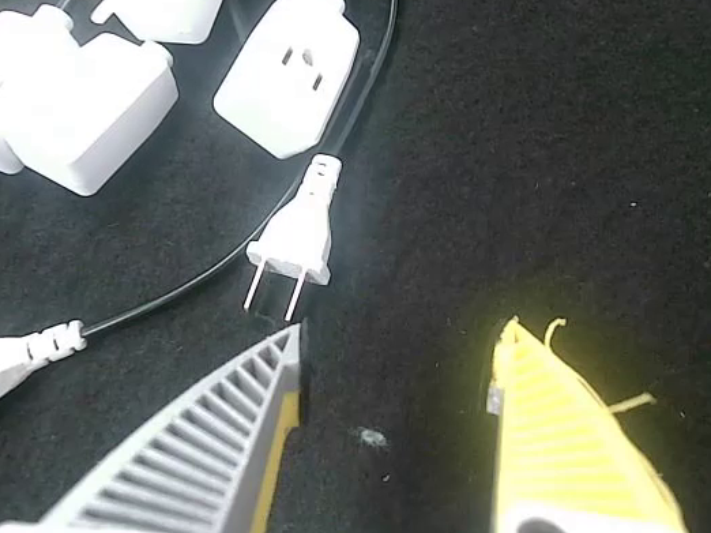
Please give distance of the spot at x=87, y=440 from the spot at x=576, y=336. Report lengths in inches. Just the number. 5.5
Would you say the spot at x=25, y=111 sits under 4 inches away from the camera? No.
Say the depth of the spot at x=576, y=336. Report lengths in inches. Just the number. 6.9
